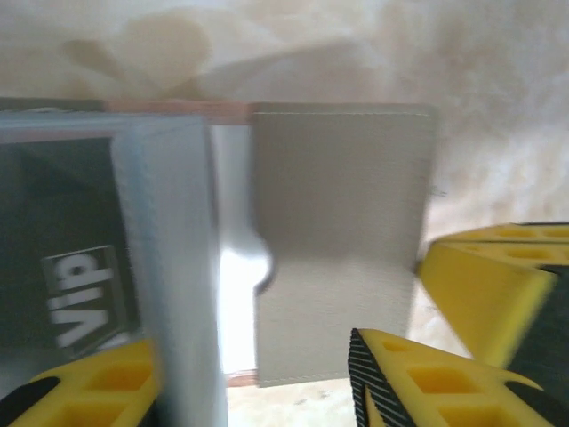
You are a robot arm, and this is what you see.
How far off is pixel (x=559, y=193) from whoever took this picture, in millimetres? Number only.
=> 299
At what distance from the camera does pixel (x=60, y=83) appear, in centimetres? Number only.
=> 9.0
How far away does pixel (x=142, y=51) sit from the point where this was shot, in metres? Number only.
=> 0.099
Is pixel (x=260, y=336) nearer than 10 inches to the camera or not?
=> yes
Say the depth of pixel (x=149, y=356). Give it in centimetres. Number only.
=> 7.2
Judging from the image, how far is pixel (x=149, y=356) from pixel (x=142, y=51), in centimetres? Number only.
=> 8.2
